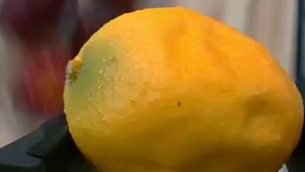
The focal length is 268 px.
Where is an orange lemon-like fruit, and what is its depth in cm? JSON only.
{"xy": [182, 99], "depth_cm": 6.5}
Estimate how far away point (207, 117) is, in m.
0.066
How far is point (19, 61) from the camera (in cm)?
28.9
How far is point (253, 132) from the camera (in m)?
0.068
